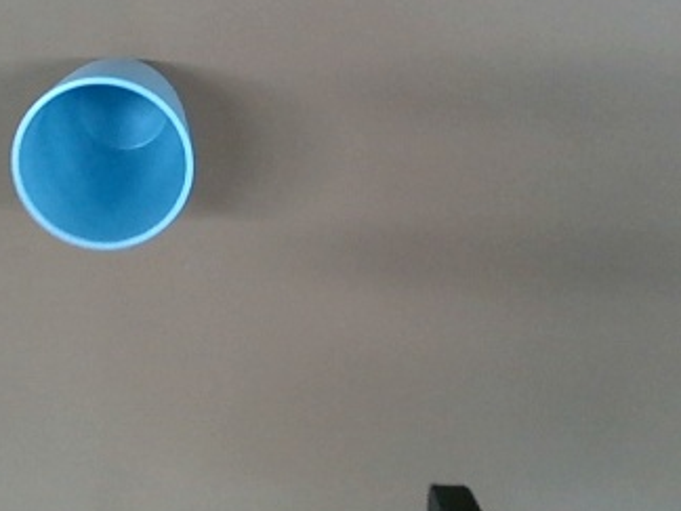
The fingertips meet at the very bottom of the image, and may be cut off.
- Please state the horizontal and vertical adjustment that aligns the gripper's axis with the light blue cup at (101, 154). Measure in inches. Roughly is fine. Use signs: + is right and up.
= -3, 2
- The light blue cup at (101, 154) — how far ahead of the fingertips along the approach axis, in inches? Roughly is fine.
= 12
